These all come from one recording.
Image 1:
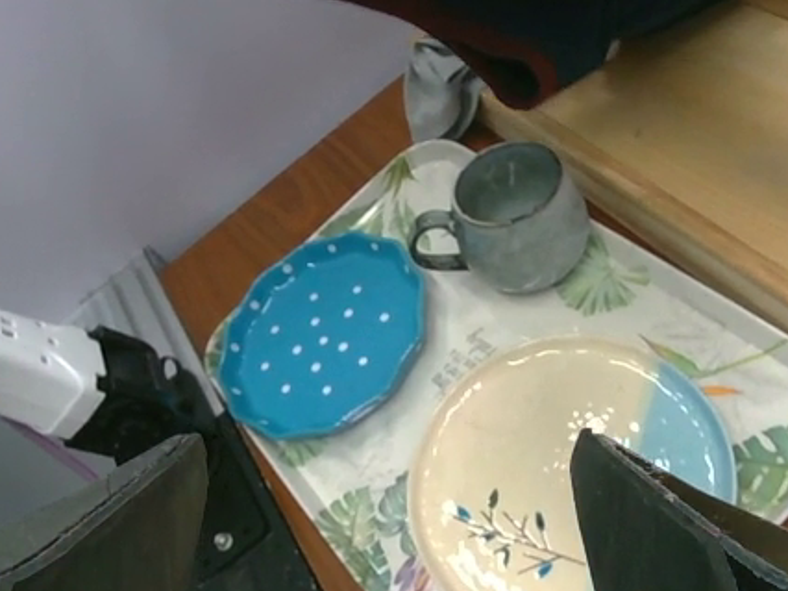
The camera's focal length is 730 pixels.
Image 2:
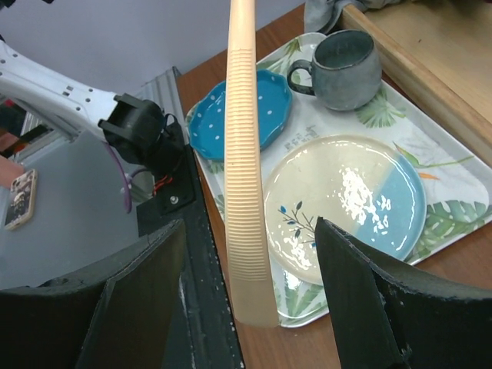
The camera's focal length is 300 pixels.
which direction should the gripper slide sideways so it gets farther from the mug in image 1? Left
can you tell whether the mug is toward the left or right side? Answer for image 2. Right
